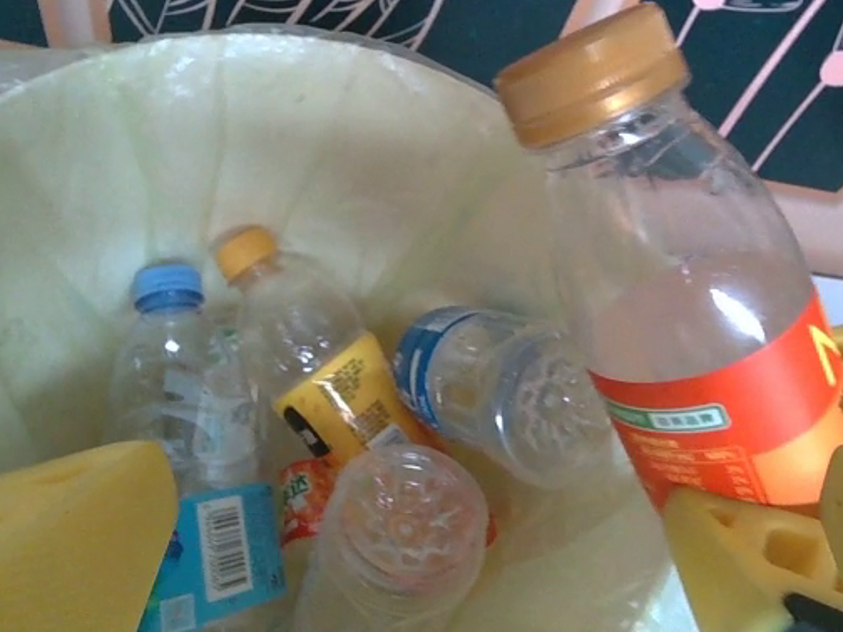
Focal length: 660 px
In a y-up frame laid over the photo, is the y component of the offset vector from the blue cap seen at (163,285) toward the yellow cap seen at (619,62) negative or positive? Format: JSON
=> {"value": "positive"}
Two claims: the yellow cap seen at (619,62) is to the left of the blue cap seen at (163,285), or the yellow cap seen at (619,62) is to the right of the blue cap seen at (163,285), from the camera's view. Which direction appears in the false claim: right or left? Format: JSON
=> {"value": "left"}
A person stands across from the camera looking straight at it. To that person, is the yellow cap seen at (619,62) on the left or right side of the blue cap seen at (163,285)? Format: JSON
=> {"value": "left"}
